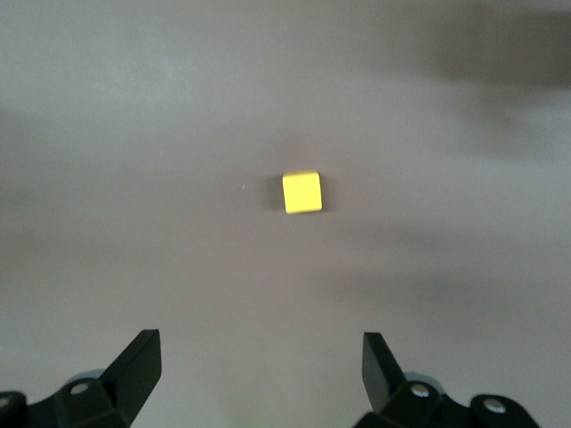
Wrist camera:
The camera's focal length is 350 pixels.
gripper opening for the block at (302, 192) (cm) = 5.3
